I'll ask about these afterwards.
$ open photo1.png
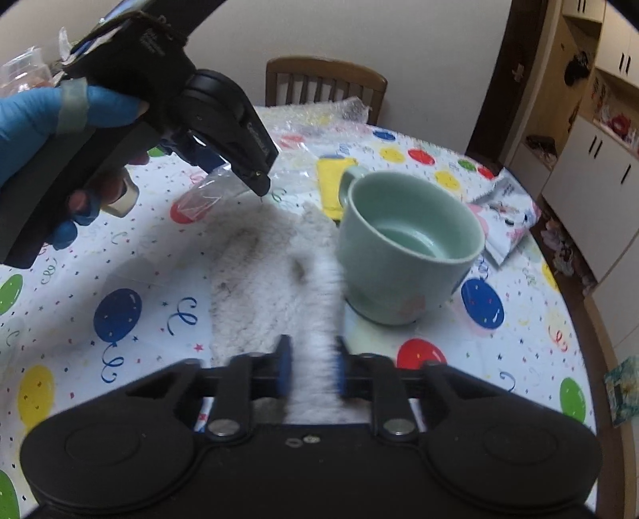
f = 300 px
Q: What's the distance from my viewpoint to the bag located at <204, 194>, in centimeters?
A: 26.0 cm
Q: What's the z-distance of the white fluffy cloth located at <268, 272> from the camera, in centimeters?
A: 20.2 cm
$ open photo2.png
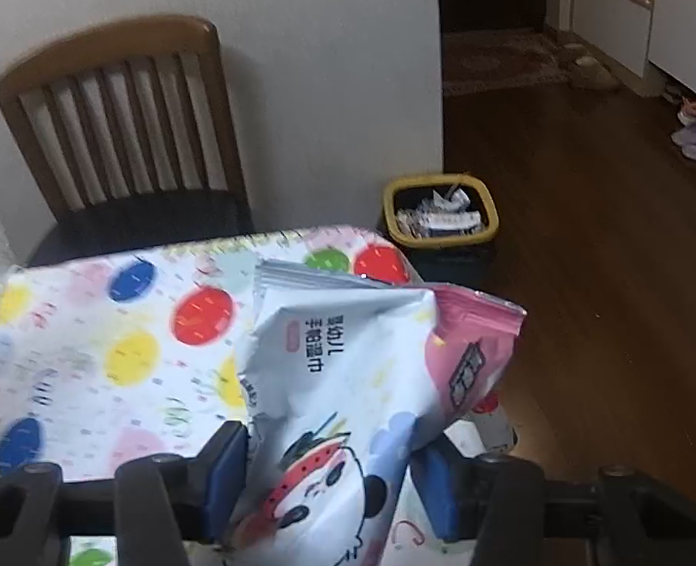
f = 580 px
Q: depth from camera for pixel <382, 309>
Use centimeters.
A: 13.7 cm
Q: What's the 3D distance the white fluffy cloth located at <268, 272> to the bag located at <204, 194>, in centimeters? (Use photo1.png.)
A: 11.8 cm
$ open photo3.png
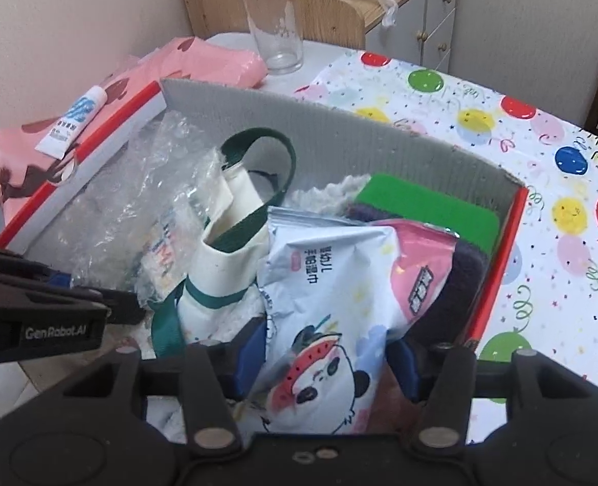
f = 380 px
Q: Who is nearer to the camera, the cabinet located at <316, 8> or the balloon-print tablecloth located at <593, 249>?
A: the balloon-print tablecloth
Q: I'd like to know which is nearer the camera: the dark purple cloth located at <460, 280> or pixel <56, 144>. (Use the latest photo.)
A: the dark purple cloth located at <460, 280>
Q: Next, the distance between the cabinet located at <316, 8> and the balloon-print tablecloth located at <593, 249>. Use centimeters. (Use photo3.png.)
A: 43.0 cm
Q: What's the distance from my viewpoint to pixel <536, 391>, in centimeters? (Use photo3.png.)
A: 7.1 cm
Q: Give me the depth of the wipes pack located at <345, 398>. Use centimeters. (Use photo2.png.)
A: 13.3 cm
